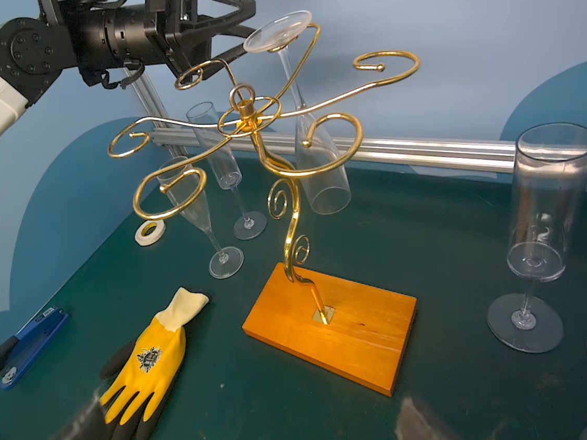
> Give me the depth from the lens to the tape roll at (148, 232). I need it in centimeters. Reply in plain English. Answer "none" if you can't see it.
The z-distance from the camera to the tape roll at (148, 232) is 78.1 cm.
